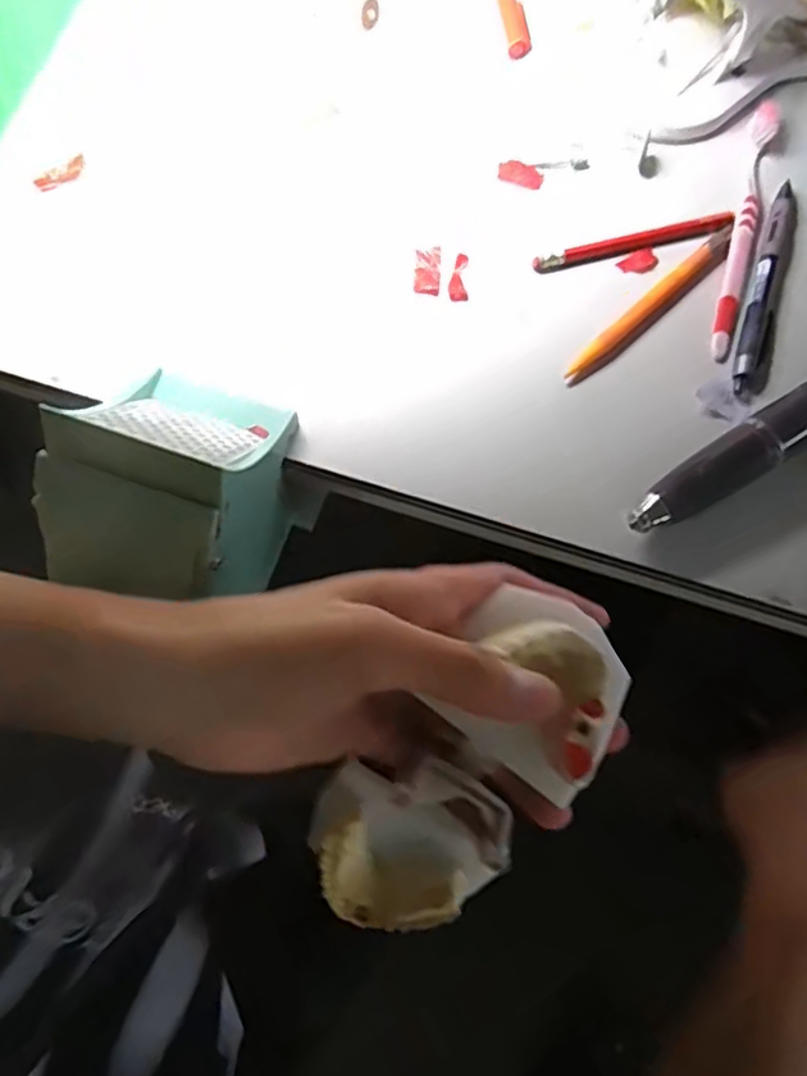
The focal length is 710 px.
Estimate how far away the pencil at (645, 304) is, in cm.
37.6
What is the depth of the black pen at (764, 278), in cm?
38.2
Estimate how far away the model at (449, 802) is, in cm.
26.0
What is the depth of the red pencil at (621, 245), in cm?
39.0
